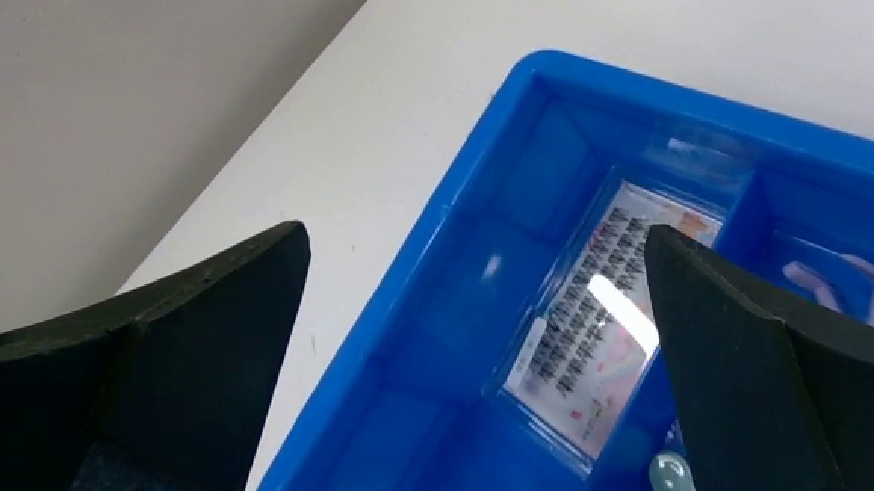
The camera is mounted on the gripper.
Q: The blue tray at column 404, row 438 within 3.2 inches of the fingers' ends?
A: no
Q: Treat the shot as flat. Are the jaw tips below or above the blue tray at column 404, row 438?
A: above
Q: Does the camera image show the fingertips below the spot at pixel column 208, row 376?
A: no
